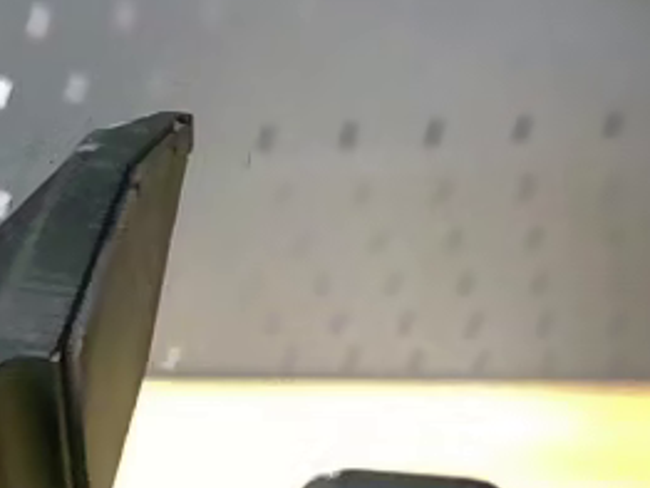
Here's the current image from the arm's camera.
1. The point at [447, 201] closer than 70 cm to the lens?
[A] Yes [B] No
[A]
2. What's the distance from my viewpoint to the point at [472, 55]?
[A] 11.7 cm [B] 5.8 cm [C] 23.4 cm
[C]
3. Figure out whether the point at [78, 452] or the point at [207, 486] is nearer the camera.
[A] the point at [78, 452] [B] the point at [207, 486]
[A]
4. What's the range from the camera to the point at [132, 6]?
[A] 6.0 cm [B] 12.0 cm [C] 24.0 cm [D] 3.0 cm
[C]
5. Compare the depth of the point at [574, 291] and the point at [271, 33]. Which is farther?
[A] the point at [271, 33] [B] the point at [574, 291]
[B]
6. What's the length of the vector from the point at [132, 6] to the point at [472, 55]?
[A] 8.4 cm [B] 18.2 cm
[A]
